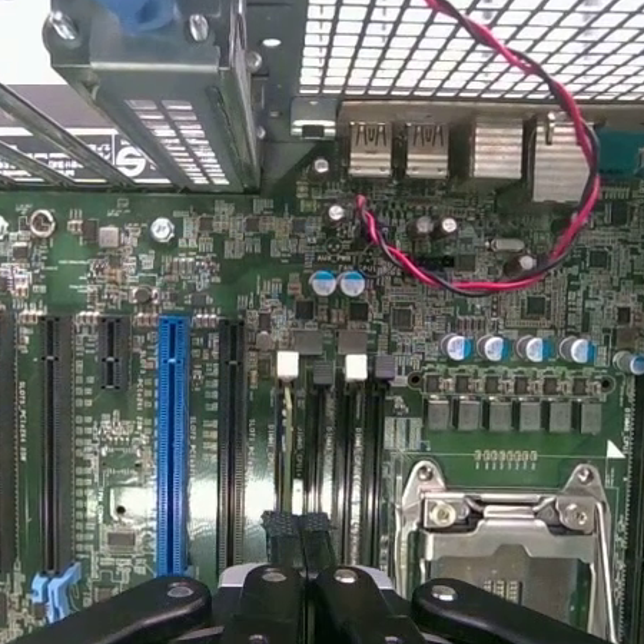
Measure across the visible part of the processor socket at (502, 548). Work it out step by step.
Physical span ≈ 7.4 cm
Edge pixels: (395, 545), (610, 552)
Span in the image = sqrt((610 - 395)^2 + (552 - 545)^2) = 215 px
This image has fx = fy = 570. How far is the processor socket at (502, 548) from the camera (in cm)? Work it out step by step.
Distance from the camera = focal length * physical span / span in the image = 570 * 7.4 / 215 = 19.6 cm
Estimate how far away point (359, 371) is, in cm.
17.7
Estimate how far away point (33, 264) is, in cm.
19.7
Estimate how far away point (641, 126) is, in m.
0.17
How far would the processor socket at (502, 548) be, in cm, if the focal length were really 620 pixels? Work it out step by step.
Distance from the camera = focal length * physical span / span in the image = 620 * 7.4 / 215 = 21.3 cm
